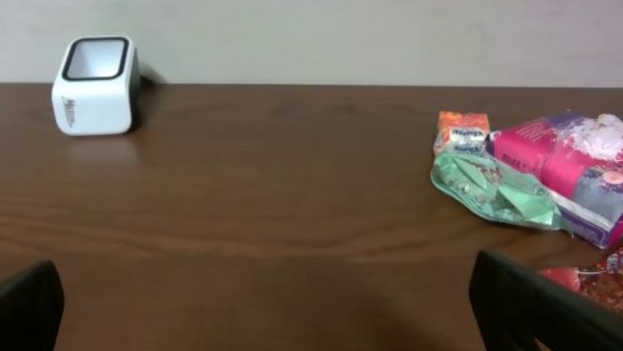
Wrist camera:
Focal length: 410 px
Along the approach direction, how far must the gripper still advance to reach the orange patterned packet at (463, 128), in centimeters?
33.4 centimeters
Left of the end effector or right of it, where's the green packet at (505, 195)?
right
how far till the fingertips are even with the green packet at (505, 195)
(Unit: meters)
0.207 meters
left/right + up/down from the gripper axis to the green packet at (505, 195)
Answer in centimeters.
right: 19.7 centimeters, down: 10.0 centimeters
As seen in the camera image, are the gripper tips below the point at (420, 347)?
no
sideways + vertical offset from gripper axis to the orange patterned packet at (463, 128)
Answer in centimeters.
right: 21.9 centimeters, down: 9.2 centimeters
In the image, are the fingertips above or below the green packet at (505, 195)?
below
